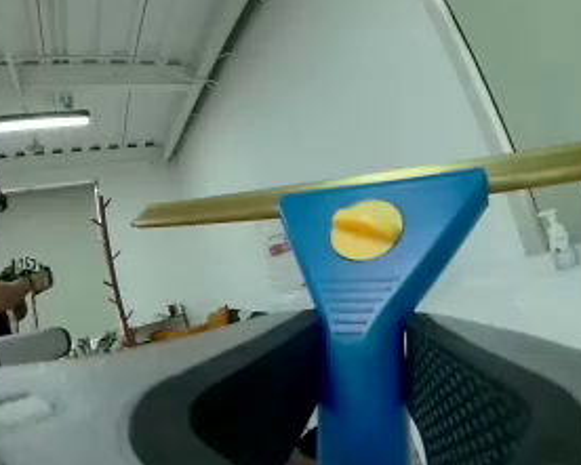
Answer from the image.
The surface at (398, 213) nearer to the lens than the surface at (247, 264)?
Yes.

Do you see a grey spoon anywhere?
No.

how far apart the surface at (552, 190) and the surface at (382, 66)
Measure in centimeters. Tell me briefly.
Roughly 80.6 cm in a straight line.

